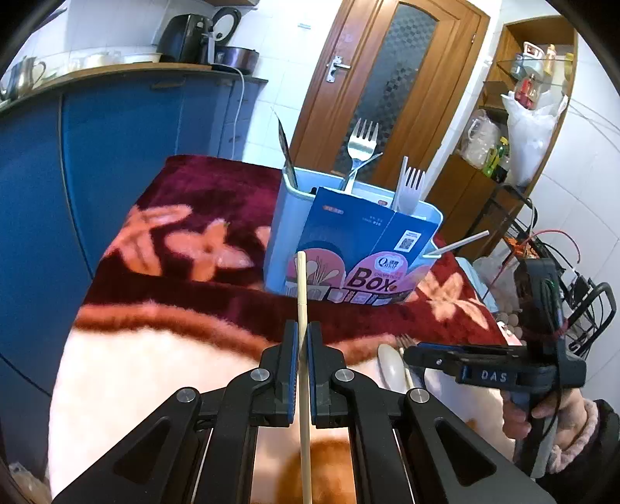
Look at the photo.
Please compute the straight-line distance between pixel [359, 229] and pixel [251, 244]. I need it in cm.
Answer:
14.0
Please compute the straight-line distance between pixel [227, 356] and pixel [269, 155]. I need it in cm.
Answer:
151.3
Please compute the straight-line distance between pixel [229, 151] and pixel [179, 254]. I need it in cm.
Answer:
121.0
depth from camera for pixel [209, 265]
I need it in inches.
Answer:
9.8
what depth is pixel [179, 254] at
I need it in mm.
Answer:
240
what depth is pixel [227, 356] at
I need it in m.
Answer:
0.172
